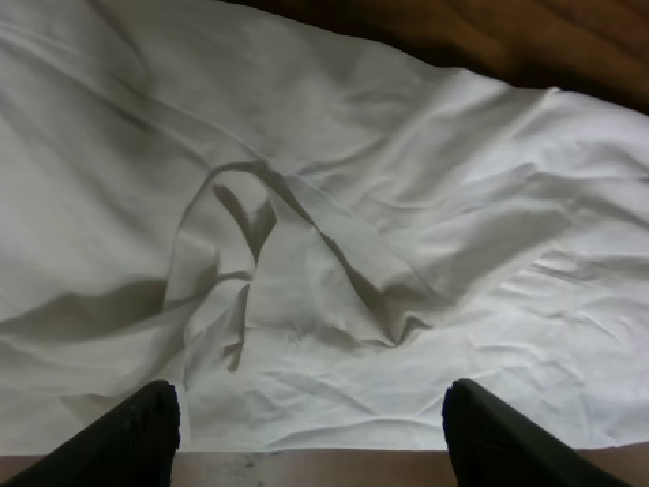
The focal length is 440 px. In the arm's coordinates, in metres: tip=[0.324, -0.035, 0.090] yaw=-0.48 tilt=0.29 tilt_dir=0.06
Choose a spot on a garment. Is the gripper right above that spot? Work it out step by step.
Garment: pixel (269, 216)
Spot straight below the gripper: (253, 258)
Offset right in the image ≈ 0.008 m
Offset up in the image ≈ 0.018 m
Image right, in the arm's axes = (cos(yaw), sin(yaw)) = (cos(-0.48), sin(-0.48)) = (0.887, -0.462)
Image up, in the arm's axes = (-sin(yaw), cos(yaw)) = (0.462, 0.887)
Move = offset right · image right + offset up · image up = 0.008 · (0.887, -0.462) + 0.018 · (0.462, 0.887) = (0.015, 0.012) m
Target = tip + move = (0.324, -0.035) + (0.015, 0.012) = (0.339, -0.023) m
Length of the move = √(0.015² + 0.012²) = 0.019 m
Lined up (within 0.02 m)? 0.019 < 0.02, so yes
